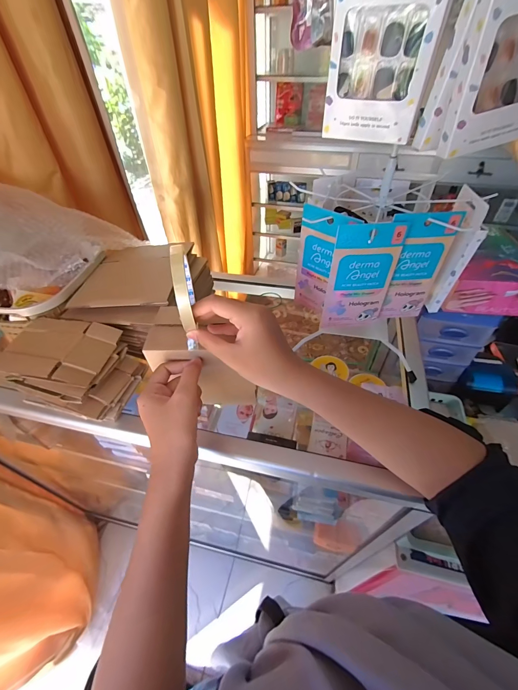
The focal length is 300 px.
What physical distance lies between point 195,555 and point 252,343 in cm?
120.5

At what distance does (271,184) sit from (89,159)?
3.959ft

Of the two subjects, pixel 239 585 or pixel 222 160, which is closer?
pixel 239 585

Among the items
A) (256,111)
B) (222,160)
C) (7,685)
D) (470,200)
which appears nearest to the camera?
(470,200)

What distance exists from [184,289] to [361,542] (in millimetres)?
605

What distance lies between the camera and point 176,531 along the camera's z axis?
28.4 centimetres

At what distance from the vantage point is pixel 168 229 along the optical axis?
121.9 centimetres

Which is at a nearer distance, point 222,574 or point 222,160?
point 222,574

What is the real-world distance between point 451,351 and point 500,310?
0.131 meters

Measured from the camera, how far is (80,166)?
709 millimetres

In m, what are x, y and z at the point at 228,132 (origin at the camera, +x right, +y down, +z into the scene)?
(-0.136, -0.953, 1.330)

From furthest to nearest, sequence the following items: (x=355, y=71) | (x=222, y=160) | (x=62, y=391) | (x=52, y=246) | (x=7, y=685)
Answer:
(x=222, y=160)
(x=7, y=685)
(x=52, y=246)
(x=62, y=391)
(x=355, y=71)

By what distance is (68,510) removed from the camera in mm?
1046

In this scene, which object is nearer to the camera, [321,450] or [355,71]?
[355,71]

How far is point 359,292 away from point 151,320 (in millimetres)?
298

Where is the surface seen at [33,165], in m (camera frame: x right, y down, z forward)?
(-0.488, -0.388, 0.643)

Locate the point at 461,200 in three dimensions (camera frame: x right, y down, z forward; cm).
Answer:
(24.1, -17.2, 35.4)

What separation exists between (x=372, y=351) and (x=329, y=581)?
0.856 metres

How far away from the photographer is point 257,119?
1.649 meters

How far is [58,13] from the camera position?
55.1cm

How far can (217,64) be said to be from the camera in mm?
1130

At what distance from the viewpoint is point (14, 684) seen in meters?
0.868

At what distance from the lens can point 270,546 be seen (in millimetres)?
1157
